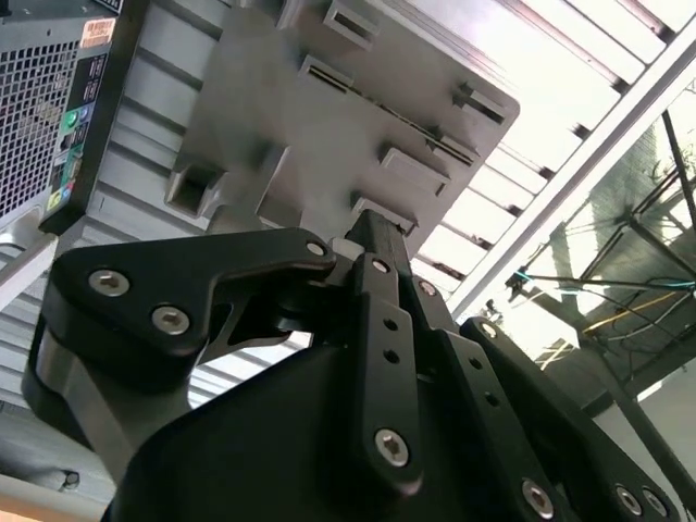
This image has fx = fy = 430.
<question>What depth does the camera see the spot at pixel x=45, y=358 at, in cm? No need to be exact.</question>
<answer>Approx. 8 cm</answer>
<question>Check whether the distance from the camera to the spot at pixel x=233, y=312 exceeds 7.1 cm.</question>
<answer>Yes</answer>
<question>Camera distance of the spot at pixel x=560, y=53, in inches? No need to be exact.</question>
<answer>Approx. 12 in</answer>
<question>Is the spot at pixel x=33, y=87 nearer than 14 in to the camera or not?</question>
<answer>Yes</answer>
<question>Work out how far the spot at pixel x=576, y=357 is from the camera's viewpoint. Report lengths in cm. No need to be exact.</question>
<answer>Approx. 151 cm</answer>
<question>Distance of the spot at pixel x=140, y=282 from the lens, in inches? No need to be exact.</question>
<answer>Approx. 3 in</answer>
